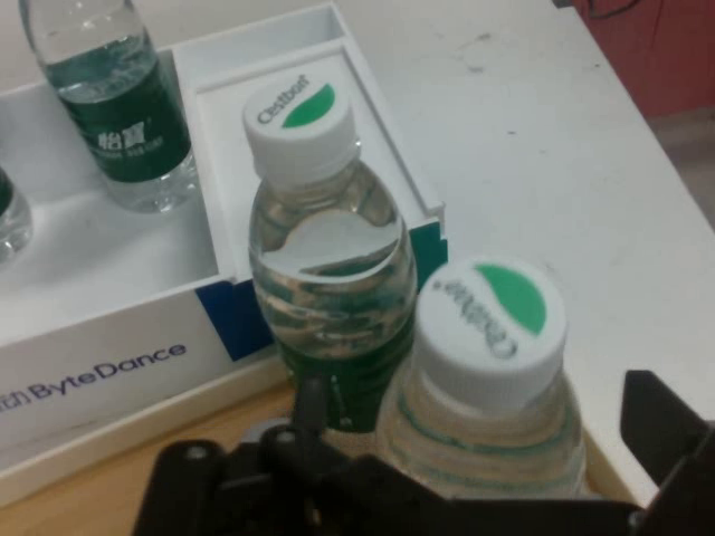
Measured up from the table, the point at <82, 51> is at 12 cm.
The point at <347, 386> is 7 cm above the table.
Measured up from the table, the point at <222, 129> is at 7 cm.
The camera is 31 cm above the table.
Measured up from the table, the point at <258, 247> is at 14 cm.
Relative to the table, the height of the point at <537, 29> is 0 cm.
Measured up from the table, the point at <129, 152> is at 6 cm.
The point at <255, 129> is 19 cm above the table.
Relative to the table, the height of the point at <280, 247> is 15 cm.
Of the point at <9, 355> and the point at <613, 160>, the point at <9, 355> is higher.
